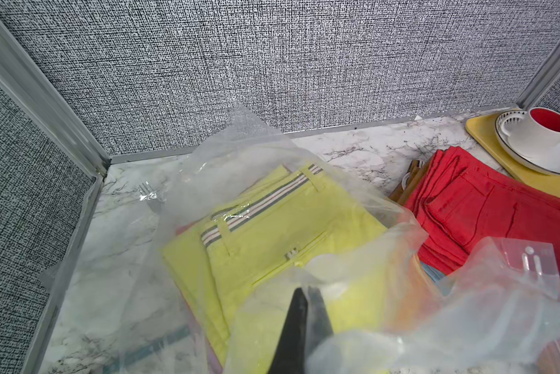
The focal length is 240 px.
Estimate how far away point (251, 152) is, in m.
0.536
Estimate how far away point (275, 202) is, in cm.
36.7
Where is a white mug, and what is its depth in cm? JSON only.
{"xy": [544, 126], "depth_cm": 51.2}
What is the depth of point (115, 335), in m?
0.336
